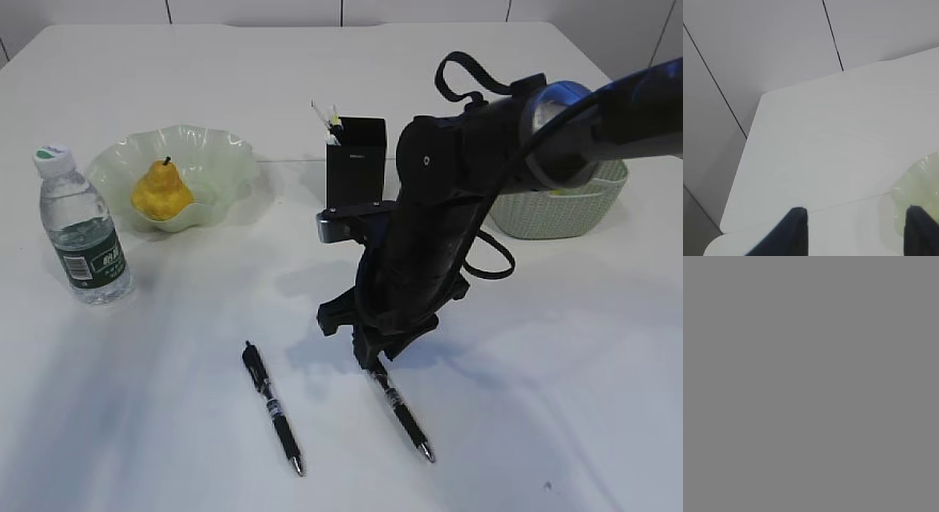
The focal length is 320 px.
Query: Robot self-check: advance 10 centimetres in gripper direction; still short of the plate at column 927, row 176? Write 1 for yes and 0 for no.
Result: 1
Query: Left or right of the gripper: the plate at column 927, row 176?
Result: right
